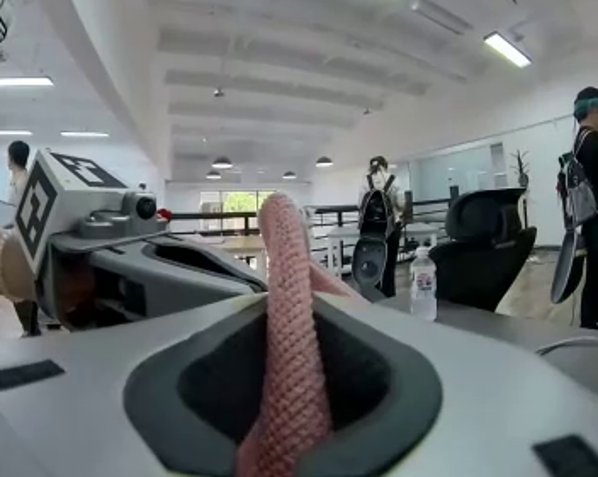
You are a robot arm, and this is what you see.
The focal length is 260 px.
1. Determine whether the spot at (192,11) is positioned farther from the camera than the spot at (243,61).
No.
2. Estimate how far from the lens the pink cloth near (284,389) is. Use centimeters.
8 cm.
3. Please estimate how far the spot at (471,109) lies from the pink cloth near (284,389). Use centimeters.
585 cm.
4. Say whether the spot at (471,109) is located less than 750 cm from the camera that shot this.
Yes.
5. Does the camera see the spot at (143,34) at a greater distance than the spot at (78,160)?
Yes.
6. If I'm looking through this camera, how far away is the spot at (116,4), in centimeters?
118 cm.
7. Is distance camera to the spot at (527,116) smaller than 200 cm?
No.
